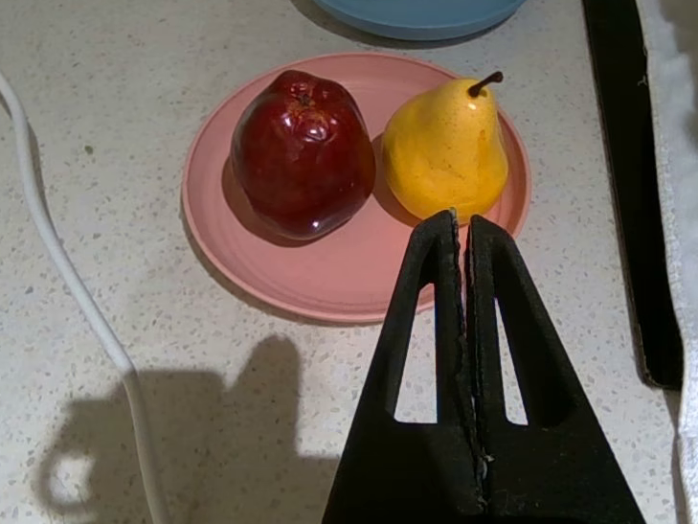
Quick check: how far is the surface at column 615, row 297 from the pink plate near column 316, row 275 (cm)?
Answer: roughly 16.8 centimetres
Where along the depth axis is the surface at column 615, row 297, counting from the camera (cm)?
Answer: The camera is 34.2 centimetres from the surface at column 615, row 297.
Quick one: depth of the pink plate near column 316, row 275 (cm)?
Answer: Depth: 33.7 centimetres.
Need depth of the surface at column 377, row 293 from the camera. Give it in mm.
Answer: Around 332 millimetres.
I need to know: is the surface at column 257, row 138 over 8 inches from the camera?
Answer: yes
